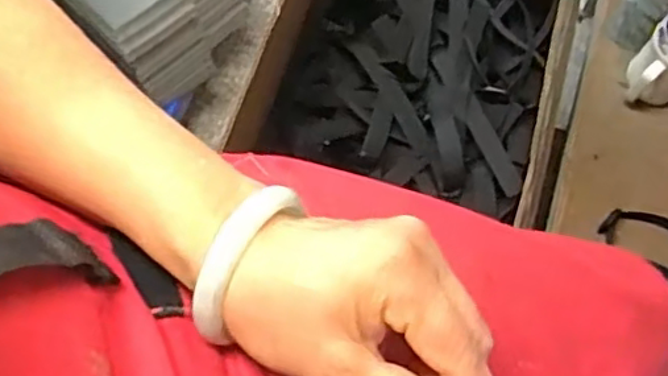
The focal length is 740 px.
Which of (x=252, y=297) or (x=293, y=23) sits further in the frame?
(x=293, y=23)

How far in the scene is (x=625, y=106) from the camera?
3.229ft

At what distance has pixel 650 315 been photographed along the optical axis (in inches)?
15.72

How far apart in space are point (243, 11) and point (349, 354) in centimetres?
86.7

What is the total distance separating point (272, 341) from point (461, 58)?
26.00 inches

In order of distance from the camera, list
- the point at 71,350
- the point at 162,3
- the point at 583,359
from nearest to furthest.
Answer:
the point at 71,350 < the point at 583,359 < the point at 162,3

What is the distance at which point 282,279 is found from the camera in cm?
27.8

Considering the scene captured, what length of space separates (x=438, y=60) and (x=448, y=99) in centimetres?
5.5

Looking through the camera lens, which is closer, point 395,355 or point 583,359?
point 395,355

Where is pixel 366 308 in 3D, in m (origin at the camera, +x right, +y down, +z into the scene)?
(0.012, 0.042, 0.262)

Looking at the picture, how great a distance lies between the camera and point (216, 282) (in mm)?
290

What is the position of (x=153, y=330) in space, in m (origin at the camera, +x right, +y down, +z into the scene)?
(-0.070, 0.056, 0.295)

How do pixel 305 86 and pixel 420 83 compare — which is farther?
pixel 305 86

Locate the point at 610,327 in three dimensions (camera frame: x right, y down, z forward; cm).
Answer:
(14.9, 7.5, 39.1)

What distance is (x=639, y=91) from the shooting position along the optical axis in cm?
96.9

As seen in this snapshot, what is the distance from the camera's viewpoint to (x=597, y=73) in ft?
3.35

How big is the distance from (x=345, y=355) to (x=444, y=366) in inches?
1.43

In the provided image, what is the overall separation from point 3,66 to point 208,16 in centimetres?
73.2

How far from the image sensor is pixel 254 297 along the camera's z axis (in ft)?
0.93

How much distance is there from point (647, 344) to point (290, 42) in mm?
701

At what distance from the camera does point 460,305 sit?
0.902ft

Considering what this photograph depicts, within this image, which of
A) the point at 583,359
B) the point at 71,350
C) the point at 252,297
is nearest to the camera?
the point at 71,350

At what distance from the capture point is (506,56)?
35.88 inches
